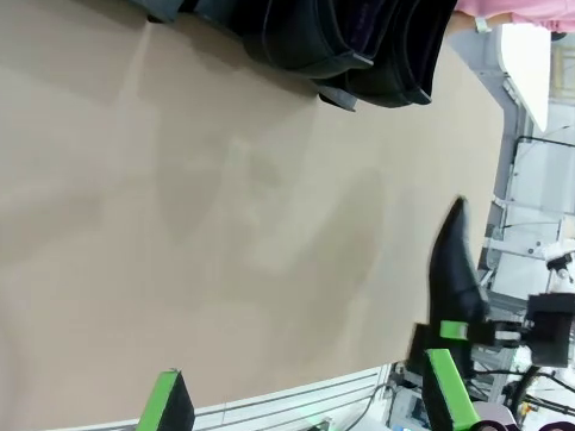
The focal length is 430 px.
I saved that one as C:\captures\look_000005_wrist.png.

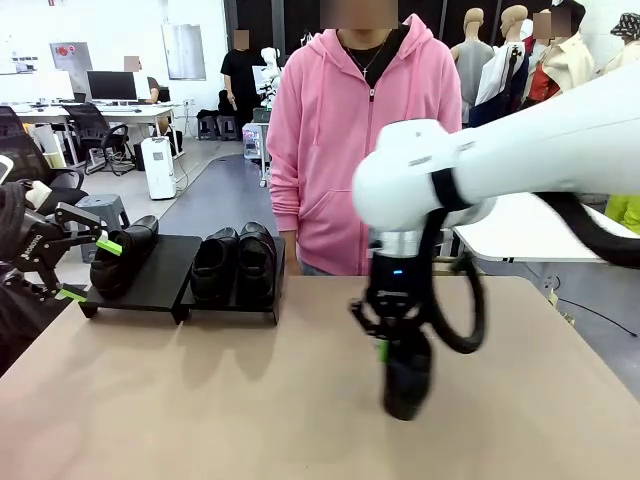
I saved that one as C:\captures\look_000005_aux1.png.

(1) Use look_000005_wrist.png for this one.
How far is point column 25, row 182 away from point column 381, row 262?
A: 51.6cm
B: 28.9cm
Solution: A
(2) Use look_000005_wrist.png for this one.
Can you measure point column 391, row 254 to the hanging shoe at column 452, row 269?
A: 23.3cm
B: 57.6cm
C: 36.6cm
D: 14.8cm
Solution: D
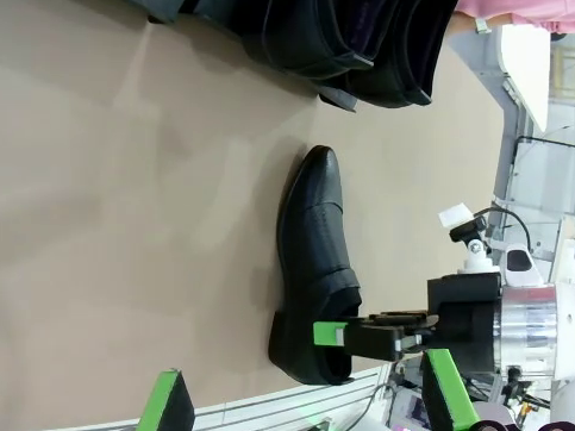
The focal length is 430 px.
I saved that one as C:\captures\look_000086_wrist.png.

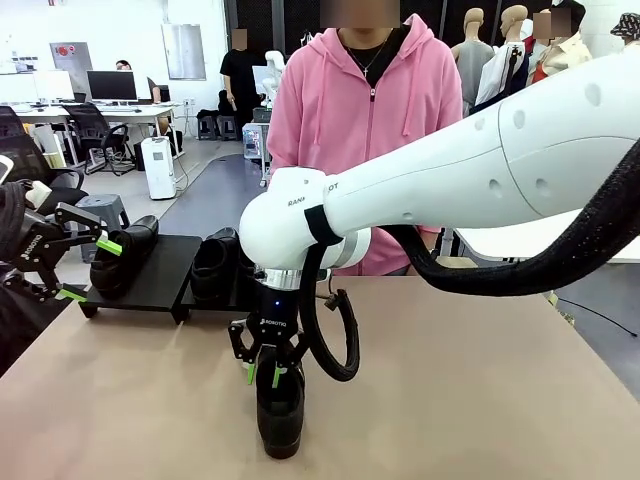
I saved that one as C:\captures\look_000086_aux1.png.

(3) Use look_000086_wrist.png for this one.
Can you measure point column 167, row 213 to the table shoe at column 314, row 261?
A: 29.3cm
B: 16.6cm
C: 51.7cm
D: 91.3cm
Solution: B
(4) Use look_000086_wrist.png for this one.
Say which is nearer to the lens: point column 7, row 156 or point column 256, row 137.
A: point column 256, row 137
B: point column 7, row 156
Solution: B
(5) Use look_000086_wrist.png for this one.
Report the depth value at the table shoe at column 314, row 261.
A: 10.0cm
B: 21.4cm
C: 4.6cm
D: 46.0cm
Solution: D
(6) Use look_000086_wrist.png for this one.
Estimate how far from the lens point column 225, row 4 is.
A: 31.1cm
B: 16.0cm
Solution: A
